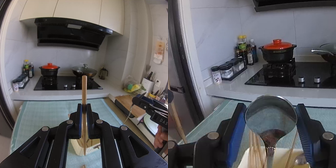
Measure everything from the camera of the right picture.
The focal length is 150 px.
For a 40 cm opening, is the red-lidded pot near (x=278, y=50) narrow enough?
Yep
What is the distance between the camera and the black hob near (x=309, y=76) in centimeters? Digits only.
89.1
